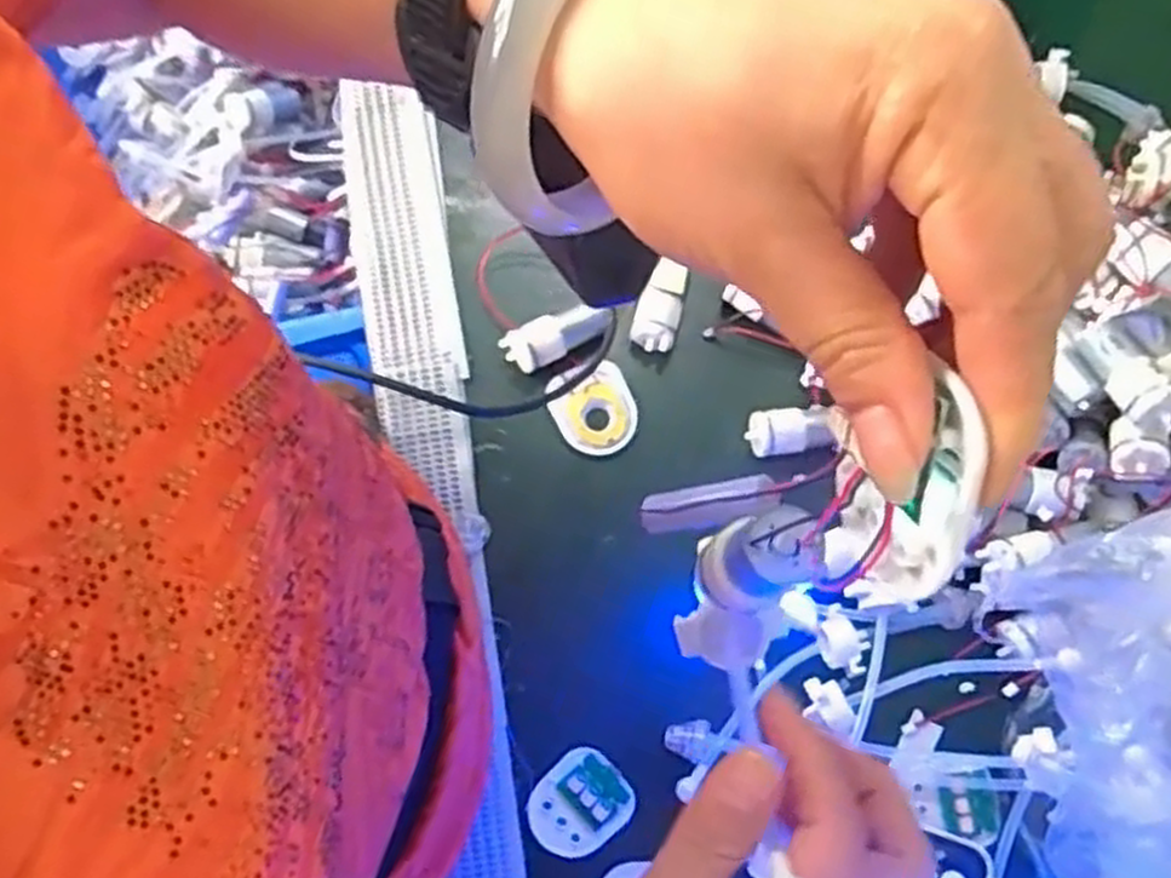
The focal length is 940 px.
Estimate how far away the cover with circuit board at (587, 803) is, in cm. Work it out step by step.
Edge pixels: (539, 846), (617, 768)
Physical size ≈ 6.4 cm
Size in pixels = √((617 - 539)² + (846 - 768)²) = 110 px
Depth = focal length · physical size / size in pixels = 940 · 6.4 / 110 = 54.7 cm
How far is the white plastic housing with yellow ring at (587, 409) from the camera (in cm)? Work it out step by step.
Edge pixels: (563, 440), (629, 388)
Physical size ≈ 5.2 cm
Size in pixels = √((629 - 563)² + (440 - 388)²) = 84 px
Depth = focal length · physical size / size in pixels = 940 · 5.2 / 84 = 58.2 cm
